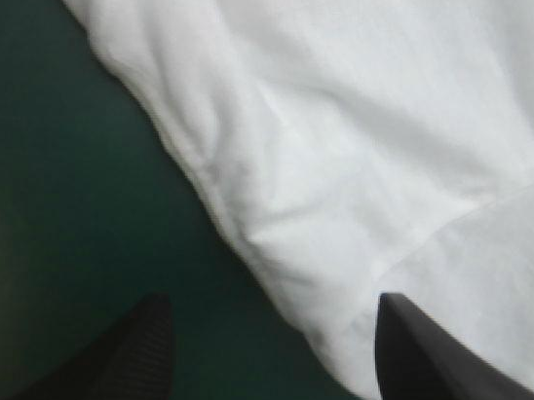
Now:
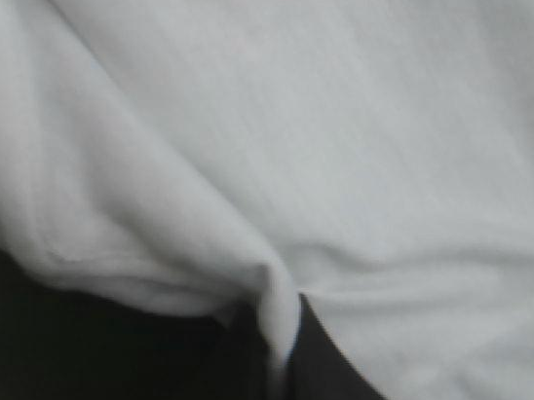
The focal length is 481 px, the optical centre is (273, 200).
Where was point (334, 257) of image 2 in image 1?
[357, 117]
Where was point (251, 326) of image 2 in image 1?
on the gripper
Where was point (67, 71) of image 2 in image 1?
out of view
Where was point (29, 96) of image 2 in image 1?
out of view
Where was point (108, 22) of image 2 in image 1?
out of view
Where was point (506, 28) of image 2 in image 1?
out of view
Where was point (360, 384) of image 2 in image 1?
on the gripper
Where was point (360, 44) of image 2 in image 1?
out of view
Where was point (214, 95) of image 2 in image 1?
out of view
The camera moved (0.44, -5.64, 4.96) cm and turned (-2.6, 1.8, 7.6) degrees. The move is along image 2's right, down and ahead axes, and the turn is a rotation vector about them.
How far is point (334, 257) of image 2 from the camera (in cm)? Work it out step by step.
In image 1: (357, 117)
Lens distortion: small
With the camera's turn undone = (357, 117) rotated by (2.6, -1.8, -7.6) degrees = (329, 85)
Shift in y = 85 − 257 = -172 px
Pixels from centre = 85 − 200 = -115 px
Depth = (focal length × move down − pixels from centre × move ahead) / shift = (481 × (-5.64) − (-115) × 4.96) / (-172) = (-2712.84 − (-570.4)) / (-172) = -2142.44 / (-172) = 12.5 cm
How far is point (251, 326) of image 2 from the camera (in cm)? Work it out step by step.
In image 1: it moves with the camera, so can't triangulate
Depth by eye ≈ 9.7 cm
